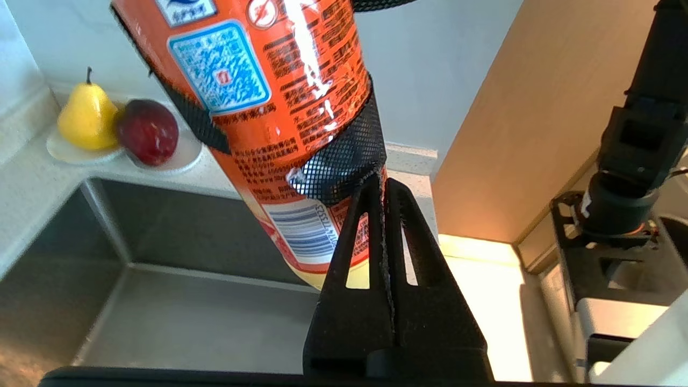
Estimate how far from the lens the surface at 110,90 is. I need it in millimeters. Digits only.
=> 476
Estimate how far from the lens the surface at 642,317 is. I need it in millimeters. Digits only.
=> 450
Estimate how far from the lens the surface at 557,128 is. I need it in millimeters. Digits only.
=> 1254
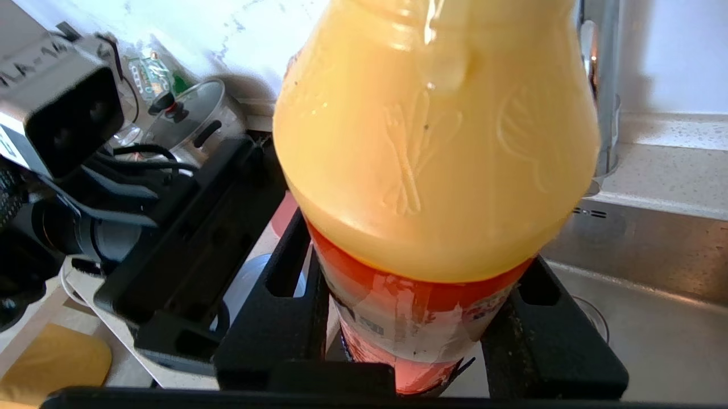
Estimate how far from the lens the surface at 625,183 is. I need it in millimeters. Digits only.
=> 446
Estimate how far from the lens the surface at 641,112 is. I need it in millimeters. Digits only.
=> 430
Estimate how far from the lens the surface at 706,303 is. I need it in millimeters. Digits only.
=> 504
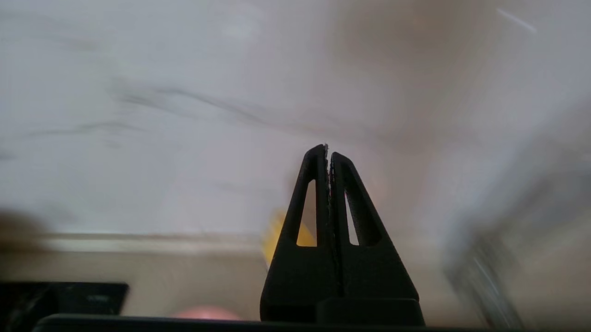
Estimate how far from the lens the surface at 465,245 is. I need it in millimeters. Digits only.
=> 436
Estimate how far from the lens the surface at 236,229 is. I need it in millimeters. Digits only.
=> 448
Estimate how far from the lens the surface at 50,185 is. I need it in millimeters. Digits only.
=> 401
